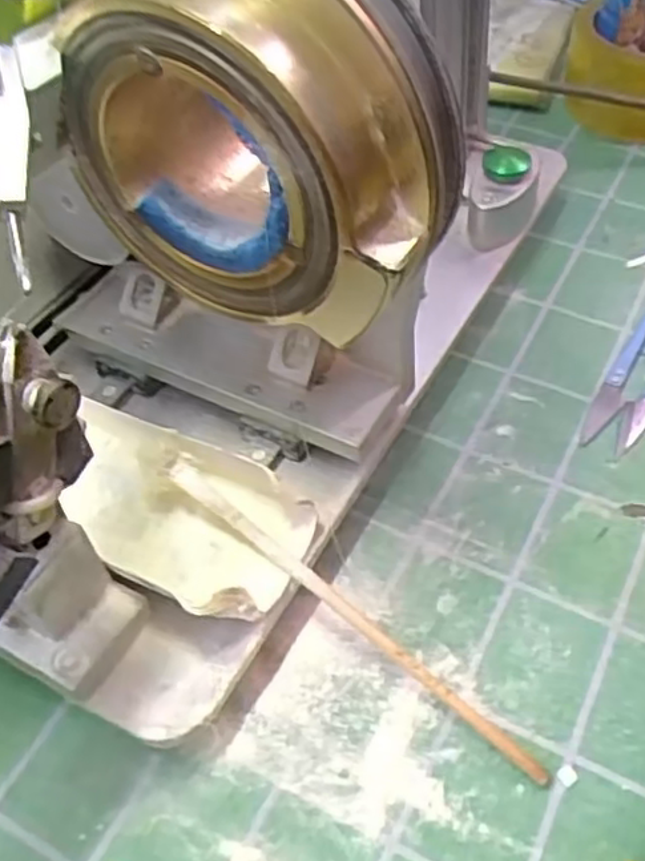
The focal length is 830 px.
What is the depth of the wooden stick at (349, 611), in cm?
27.5
